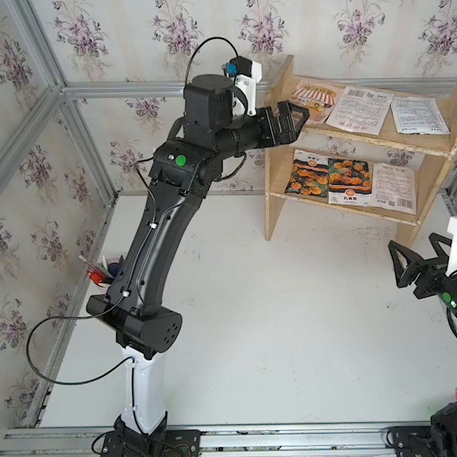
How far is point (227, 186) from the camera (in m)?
1.252
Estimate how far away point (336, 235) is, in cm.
111.7
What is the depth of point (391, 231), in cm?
113.0
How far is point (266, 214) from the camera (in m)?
1.011
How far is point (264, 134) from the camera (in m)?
0.595
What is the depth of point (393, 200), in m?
0.910
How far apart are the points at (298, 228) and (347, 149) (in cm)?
30.6
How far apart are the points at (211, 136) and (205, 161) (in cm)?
3.7
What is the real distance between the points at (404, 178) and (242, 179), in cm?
53.0
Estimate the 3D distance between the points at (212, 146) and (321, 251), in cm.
64.2
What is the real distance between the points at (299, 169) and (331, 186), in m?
0.098
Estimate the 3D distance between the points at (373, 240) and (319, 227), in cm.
17.1
